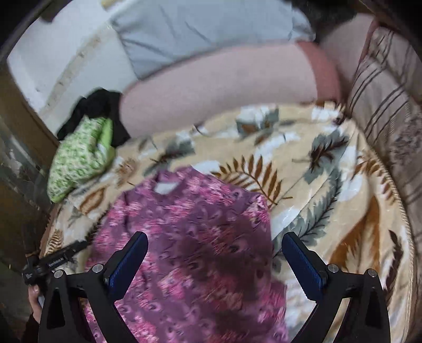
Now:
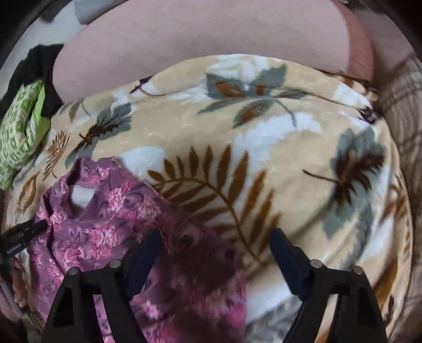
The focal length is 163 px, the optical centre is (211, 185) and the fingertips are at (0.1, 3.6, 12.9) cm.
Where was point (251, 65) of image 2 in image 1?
[259, 112]
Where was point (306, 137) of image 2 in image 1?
[292, 144]
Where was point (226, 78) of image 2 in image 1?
[247, 122]
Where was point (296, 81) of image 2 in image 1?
[286, 115]
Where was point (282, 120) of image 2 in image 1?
[278, 138]
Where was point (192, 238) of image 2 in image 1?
[239, 193]
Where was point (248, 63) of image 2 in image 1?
[258, 111]
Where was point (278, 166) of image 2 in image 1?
[278, 159]
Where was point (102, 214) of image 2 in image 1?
[184, 193]
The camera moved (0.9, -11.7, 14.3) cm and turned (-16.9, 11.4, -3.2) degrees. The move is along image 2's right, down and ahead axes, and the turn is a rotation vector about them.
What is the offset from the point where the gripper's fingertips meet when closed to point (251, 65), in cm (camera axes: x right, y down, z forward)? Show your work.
Same point in image 1: (259, 112)
Lens distortion: too large to triangulate
Estimated depth ≈ 18.4 cm
Right of the camera ≈ 5.8 cm
Down from the camera ≈ -17.5 cm
Offset = (right, down, depth) - fingertips = (5.8, -17.5, 18.4) - (0.1, 3.6, 12.9) = (5.7, -21.1, 5.5) cm
Between the fingers? no
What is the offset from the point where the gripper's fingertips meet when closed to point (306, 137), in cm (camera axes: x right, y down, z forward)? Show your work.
Same point in image 1: (292, 144)
Lens distortion: large, but it has little effect on this depth
Without the rotation = (292, 144) rotated by (16.9, -11.4, 3.2) degrees = (265, 97)
Shift in x = 265 - 306 = -41 px
Pixels from centre = 265 - 211 = 54 px
Depth = (focal length · move right - pixels from centre · move ahead) / shift = (163 · 0.9 - 54 · 14.3) / (-41) = (146.7 - 772.2) / (-41) = -625.5 / (-41) = 15.3 cm
Right of the camera ≈ 10.6 cm
Down from the camera ≈ -5.3 cm
Offset = (right, down, depth) - fingertips = (10.6, -5.3, 15.3) - (0.1, 3.6, 12.9) = (10.5, -8.9, 2.4) cm
Between the fingers? no
